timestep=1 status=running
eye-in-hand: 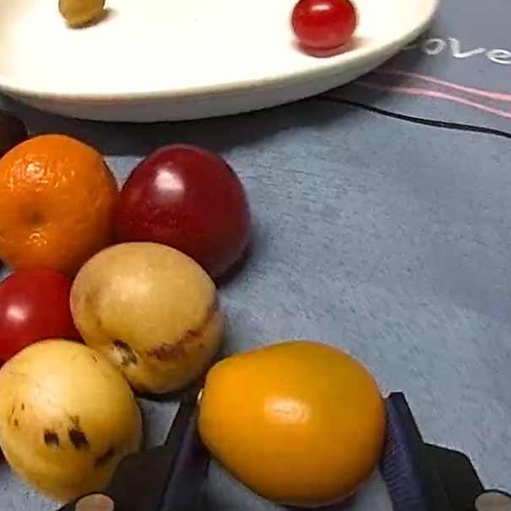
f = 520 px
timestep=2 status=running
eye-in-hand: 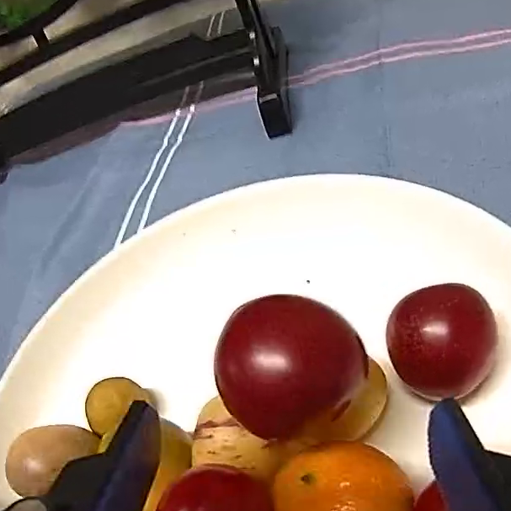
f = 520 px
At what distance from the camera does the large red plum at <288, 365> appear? 12.8 cm.
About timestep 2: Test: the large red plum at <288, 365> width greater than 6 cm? No.
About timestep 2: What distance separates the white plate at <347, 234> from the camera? 23.1 cm.
